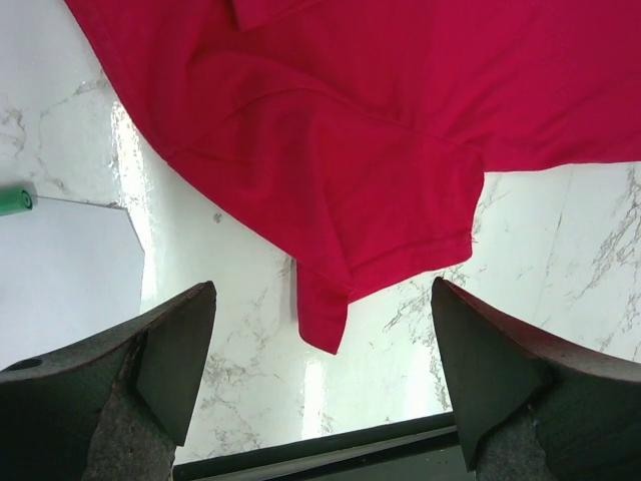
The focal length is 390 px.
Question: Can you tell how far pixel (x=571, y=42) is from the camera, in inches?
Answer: About 9.8 in

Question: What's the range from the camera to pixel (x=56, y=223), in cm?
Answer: About 19.9 cm

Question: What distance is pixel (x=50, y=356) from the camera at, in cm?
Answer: About 8.0 cm

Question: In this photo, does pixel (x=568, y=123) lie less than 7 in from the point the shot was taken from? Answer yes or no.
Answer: No

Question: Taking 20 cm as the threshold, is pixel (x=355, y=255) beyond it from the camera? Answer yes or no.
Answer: Yes

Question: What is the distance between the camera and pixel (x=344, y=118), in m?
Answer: About 0.222 m

